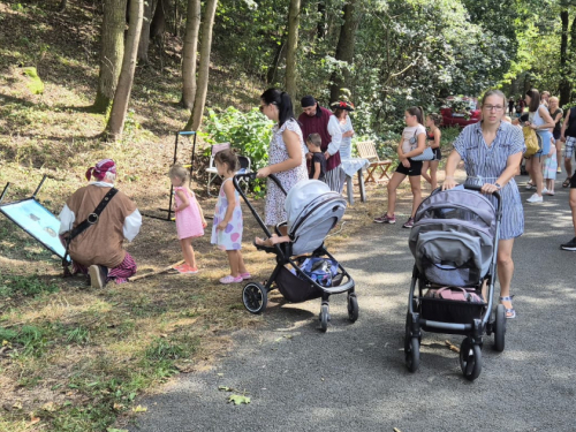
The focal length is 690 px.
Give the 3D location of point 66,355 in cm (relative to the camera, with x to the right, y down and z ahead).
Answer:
(-167, 105, 517)

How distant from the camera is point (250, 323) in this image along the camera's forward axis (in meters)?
5.99

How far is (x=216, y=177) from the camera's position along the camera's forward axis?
1296 centimetres

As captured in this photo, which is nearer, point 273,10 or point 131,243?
point 131,243

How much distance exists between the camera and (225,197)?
6928mm

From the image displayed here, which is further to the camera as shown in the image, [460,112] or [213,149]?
[460,112]

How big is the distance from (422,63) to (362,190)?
8.12 m

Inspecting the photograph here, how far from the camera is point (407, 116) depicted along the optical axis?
34.4 feet

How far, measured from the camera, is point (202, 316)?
617 cm

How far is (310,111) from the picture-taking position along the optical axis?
29.1 ft

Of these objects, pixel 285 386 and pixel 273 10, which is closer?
pixel 285 386

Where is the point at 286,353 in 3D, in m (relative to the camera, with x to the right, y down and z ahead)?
(-0.01, 1.06, 5.33)

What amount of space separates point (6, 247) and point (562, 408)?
20.6 ft

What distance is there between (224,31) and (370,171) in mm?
14391

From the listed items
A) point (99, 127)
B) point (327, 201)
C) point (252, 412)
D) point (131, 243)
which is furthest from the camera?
point (99, 127)

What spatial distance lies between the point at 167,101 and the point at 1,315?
42.2 ft

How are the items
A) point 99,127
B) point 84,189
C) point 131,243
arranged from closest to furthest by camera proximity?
point 84,189, point 131,243, point 99,127

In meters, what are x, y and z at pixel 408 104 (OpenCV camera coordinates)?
(3.48, -3.24, 20.02)

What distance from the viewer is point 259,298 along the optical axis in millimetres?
6185

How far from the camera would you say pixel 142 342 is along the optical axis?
214 inches

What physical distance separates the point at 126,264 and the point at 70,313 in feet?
4.23

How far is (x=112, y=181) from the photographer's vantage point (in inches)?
285

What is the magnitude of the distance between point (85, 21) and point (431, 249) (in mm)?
20255
